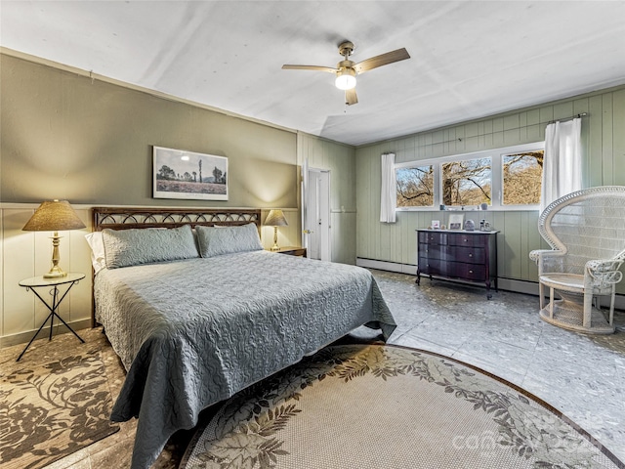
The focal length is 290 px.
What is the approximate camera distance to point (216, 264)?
290 centimetres

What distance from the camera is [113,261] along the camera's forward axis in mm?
2699

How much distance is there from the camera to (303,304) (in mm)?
1981

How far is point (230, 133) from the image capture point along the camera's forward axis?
13.7 ft

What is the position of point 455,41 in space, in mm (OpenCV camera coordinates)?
(1253, -1690, 2500)

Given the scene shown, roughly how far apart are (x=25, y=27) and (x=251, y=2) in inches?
73.9

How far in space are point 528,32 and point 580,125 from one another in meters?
1.98

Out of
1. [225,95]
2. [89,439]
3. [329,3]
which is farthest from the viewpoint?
[225,95]

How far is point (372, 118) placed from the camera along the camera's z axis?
14.6 feet

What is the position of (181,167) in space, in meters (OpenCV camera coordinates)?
(-1.68, -0.86, 3.66)

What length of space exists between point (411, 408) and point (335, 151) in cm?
492

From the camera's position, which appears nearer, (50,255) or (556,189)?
(50,255)

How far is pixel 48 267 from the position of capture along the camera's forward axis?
280 centimetres

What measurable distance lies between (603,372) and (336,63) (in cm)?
340

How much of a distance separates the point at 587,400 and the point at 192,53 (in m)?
4.03

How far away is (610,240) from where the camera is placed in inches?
122

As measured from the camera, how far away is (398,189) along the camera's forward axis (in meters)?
5.58

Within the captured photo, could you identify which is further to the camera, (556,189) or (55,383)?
(556,189)

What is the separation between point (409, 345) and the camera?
257 centimetres

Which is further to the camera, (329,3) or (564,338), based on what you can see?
(564,338)

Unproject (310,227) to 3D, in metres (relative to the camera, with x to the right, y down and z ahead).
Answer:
(-0.05, -0.15, 5.85)

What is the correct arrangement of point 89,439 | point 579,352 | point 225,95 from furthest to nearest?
point 225,95 → point 579,352 → point 89,439

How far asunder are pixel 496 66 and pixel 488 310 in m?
2.71
